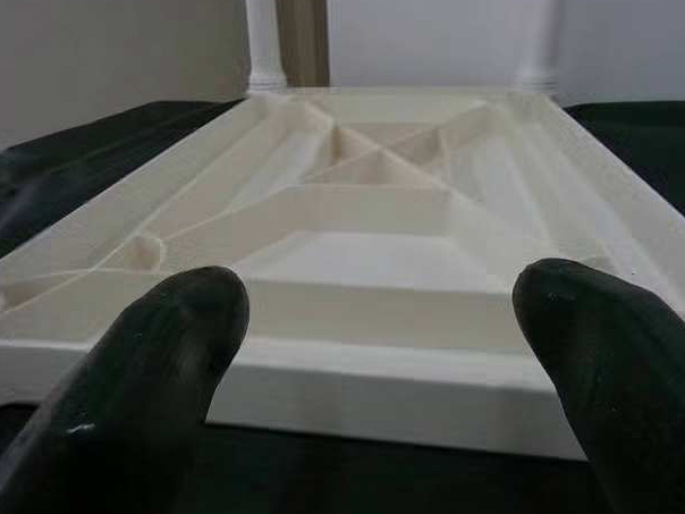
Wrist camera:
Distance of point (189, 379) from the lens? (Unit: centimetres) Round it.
The range from the camera to point (189, 379) is 7cm.
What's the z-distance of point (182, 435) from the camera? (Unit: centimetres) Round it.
From the lens, point (182, 435) is about 7cm away.
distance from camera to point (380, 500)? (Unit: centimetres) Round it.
The z-distance from the camera to point (380, 500) is 14cm.
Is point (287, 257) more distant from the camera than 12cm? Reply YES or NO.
YES.
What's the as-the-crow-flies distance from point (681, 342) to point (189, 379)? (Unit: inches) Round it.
The distance of point (681, 342) from point (189, 379) is about 3in.
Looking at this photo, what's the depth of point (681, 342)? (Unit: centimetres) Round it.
The depth of point (681, 342) is 6cm.
